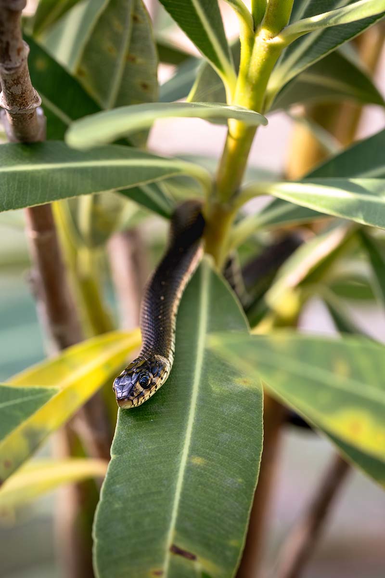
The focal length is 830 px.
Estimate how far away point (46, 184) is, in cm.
31.9
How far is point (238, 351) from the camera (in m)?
0.235
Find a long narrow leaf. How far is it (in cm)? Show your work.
Pixel: (145, 119)
Endpoints: (67, 132), (263, 116)
Size in the image = sqrt((263 - 67)^2 + (132 - 116)^2) = 197 px
Physical size ≈ 6.0 cm
Distance from the camera = focal length * physical size / size in the image = 830 * 6.0 / 197 = 25.3 cm
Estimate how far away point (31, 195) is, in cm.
31.4
